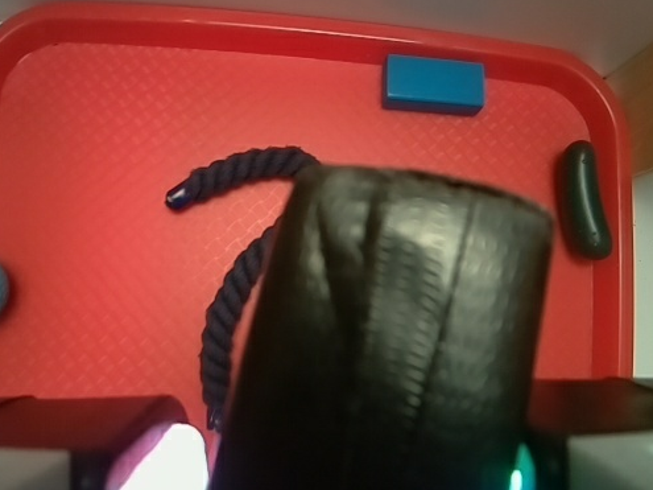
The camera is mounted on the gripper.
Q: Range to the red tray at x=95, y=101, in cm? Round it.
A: 26 centimeters
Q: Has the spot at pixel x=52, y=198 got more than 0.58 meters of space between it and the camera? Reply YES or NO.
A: NO
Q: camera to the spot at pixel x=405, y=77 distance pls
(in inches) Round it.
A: 11 inches
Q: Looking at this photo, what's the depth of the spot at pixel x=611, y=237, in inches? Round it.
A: 10 inches
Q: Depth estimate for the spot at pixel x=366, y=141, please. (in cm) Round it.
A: 27 centimeters
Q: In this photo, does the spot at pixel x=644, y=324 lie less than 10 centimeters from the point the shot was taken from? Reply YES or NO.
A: NO
